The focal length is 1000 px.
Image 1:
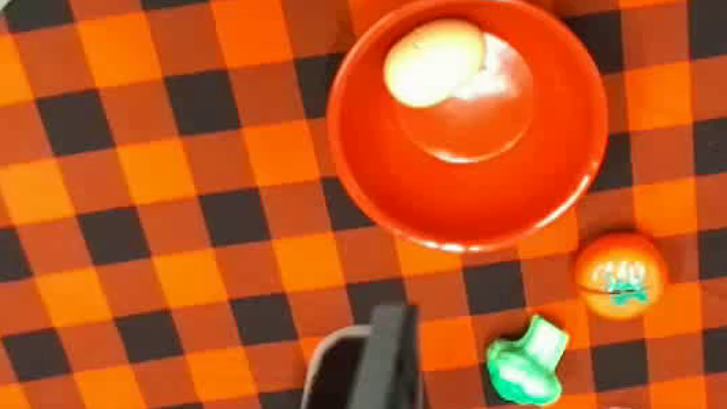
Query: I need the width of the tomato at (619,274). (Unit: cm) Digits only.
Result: 6.0
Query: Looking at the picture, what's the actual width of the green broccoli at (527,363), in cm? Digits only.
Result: 5.1
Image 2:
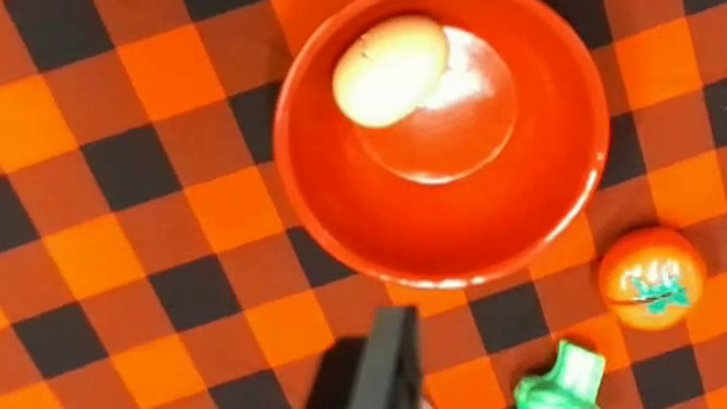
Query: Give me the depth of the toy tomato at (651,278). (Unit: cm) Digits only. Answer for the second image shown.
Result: 55.8
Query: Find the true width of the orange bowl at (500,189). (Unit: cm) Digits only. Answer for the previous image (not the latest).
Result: 16.5
